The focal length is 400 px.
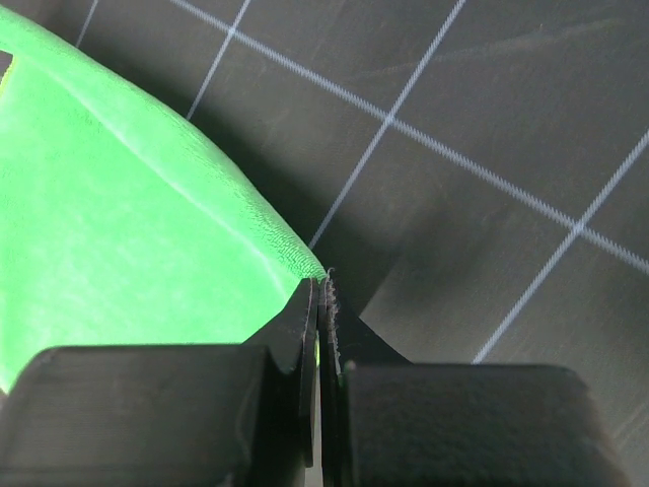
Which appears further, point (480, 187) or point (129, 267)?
point (129, 267)

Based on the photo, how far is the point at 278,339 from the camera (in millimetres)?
89

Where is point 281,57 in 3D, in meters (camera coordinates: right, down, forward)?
(-0.025, -0.104, 0.221)

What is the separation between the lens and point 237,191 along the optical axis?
185 mm

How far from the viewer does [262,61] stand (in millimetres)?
225

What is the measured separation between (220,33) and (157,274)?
0.15 m

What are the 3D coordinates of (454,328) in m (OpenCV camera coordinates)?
(0.065, 0.043, 0.199)

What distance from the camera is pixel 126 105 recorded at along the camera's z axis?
208 mm

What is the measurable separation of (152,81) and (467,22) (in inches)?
7.35

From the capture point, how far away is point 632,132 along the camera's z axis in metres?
0.17

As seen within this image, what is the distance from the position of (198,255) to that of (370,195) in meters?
0.11

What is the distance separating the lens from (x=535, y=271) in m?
0.19

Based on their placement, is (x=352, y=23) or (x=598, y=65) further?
(x=352, y=23)

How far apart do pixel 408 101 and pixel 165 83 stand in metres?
0.15

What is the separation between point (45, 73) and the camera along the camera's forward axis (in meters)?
0.25

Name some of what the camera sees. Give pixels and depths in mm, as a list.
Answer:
- green towel (112, 234): 264 mm

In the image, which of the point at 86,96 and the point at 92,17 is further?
the point at 92,17

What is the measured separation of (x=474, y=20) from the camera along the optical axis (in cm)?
19.1
